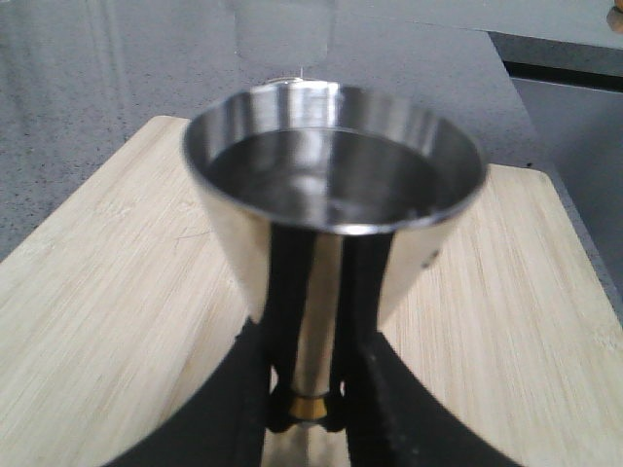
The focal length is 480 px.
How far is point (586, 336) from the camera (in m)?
0.21
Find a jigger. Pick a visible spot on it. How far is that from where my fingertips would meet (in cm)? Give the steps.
Where the fingertips would meet: at (310, 350), depth: about 11.6 cm
Jigger: at (336, 187), depth: about 10.8 cm
Forward = object depth - fingertip depth = 10.8 - 11.6 = -0.8 cm
Right of the fingertips: about 0.6 cm
Down from the fingertips: about -3.9 cm
Straight-line distance = sqrt(forward^2 + right^2 + down^2) = sqrt((-0.8)^2 + 0.6^2 + (-3.9)^2) = 4.0 cm
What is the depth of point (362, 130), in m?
0.11
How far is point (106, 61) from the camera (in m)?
0.47
